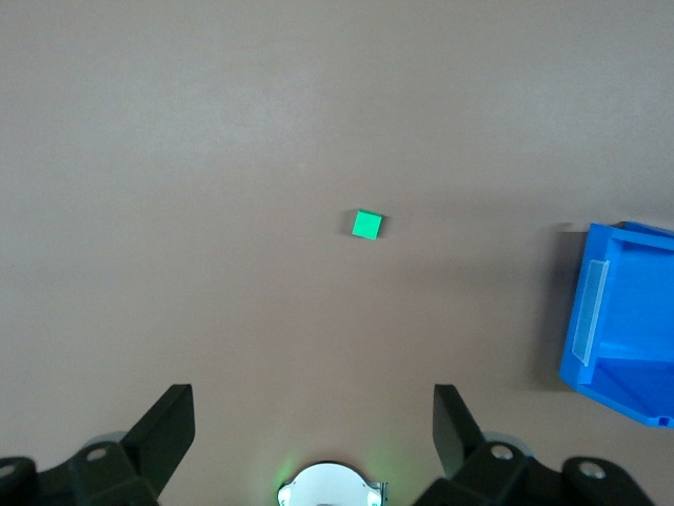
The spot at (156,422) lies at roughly five inches from the camera.
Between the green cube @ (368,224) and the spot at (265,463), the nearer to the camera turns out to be the green cube @ (368,224).
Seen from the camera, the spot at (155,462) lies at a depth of five inches.
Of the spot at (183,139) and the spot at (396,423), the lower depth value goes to the spot at (183,139).
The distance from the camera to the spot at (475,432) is five inches.
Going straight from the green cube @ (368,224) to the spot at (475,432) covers nineteen inches.
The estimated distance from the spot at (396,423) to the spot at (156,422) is twenty-four inches.
